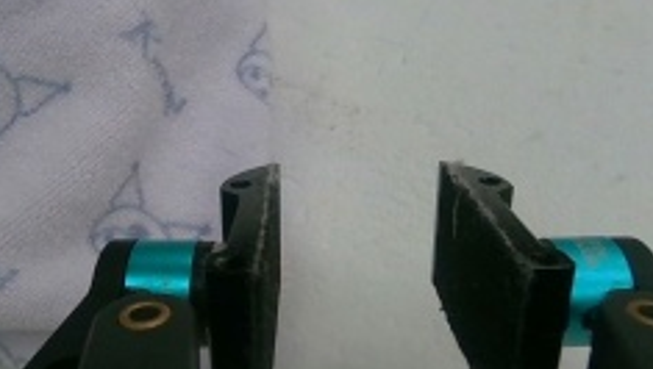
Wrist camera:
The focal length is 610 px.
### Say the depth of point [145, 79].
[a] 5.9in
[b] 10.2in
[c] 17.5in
a

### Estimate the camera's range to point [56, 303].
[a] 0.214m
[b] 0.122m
b

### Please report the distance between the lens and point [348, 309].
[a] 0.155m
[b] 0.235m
a

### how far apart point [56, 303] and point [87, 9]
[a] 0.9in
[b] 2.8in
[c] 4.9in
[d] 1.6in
b

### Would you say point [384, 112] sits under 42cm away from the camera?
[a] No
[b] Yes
b

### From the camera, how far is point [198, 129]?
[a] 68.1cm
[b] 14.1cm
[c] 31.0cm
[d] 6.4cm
b

